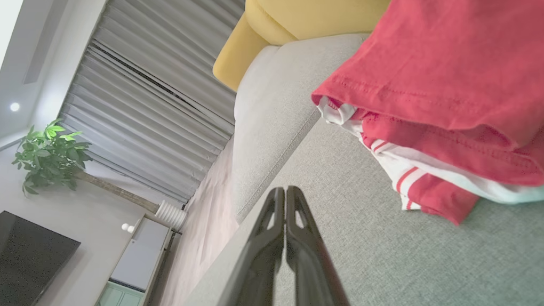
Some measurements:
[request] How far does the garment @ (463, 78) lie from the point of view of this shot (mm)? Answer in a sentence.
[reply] From the lens, the garment @ (463, 78) is about 126 mm away.
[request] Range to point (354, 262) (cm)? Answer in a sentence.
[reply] Looking through the camera, point (354, 262) is about 18.6 cm away.
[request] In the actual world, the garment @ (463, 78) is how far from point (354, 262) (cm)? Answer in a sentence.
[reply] The estimated distance from point (354, 262) to the garment @ (463, 78) is 13.5 cm.
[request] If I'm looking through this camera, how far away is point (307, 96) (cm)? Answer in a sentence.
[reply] Point (307, 96) is at a depth of 60.5 cm.
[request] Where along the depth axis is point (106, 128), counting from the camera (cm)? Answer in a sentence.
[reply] The estimated depth of point (106, 128) from the camera is 359.7 cm.
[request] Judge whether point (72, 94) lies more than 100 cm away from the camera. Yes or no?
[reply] yes
